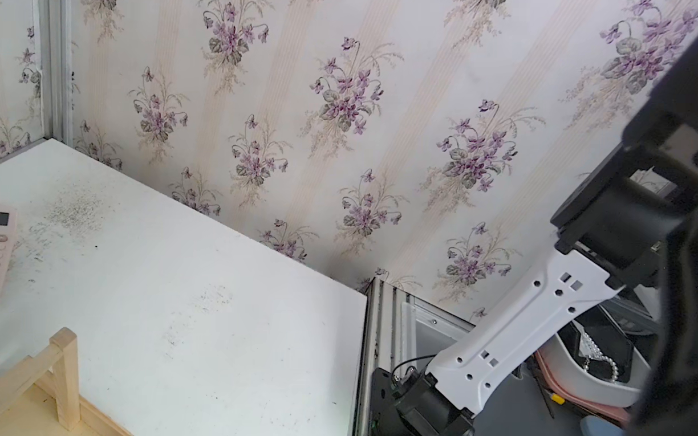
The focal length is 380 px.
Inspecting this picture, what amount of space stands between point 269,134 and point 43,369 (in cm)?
52.3

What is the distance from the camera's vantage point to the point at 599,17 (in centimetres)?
60.2

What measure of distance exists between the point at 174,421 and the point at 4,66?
0.622 metres

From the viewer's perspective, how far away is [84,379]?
0.397m

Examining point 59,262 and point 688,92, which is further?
point 59,262

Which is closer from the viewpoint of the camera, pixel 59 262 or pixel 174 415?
pixel 174 415

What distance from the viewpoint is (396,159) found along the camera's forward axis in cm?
71.1

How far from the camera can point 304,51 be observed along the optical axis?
641 millimetres

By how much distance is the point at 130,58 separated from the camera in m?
0.660

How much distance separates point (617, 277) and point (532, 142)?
0.331m

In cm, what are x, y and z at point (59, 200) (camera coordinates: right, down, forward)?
(-49.5, -3.0, 57.4)

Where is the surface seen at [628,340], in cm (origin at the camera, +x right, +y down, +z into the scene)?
(53.5, 23.4, 88.0)

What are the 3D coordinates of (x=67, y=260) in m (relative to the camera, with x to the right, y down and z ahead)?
(-0.423, 0.058, 0.501)

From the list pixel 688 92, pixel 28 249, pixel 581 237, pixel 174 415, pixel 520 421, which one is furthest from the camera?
pixel 520 421

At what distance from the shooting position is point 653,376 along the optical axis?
0.079m

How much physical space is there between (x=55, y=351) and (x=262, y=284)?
39.2cm

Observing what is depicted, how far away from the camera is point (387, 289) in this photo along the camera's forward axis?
2.666ft

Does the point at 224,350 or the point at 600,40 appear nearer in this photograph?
the point at 224,350

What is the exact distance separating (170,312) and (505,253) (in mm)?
599

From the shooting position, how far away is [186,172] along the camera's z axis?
2.483 feet

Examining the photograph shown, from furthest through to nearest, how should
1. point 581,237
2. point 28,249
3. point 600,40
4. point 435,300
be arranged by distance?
point 435,300 > point 600,40 > point 28,249 > point 581,237

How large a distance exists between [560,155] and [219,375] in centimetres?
60.6

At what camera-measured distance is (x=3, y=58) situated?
0.558 metres
